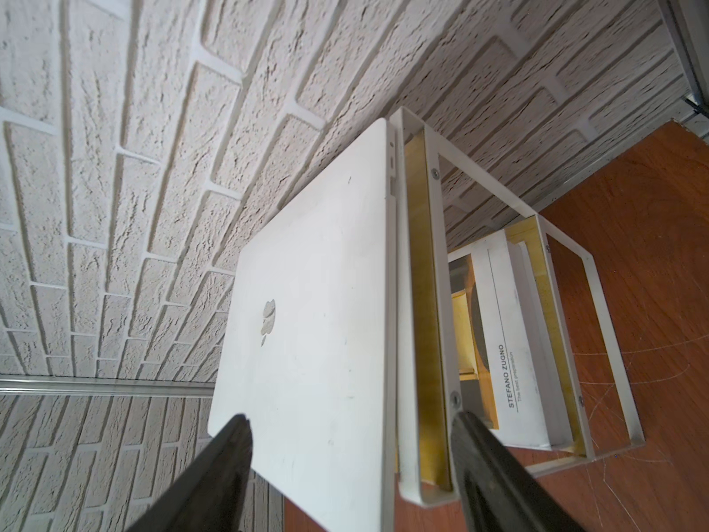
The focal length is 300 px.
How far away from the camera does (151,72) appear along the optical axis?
10.93 inches

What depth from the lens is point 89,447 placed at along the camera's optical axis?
2.587ft

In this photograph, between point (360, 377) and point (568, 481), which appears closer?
point (360, 377)

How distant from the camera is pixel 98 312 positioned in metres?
0.58

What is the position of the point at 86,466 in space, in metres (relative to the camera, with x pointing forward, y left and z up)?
(0.767, 0.680, -0.475)

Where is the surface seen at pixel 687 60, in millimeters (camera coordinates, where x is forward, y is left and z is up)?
(311, -354, 204)

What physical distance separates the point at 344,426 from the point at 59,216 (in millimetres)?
466

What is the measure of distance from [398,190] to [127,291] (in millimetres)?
566

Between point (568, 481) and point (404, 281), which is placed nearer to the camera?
point (404, 281)

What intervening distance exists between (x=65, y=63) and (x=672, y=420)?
26.38 inches

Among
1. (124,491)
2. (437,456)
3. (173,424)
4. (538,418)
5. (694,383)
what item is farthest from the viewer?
(173,424)

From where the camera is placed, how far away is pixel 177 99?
0.30 m

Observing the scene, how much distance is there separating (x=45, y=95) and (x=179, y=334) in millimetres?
520

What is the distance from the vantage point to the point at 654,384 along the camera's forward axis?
0.33 m

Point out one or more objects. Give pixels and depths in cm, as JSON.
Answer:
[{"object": "grey apple logo", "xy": [268, 320], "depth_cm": 27.1}]

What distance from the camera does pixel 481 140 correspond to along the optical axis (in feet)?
1.25

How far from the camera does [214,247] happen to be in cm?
47.7

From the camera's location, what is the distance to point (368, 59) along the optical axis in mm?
293
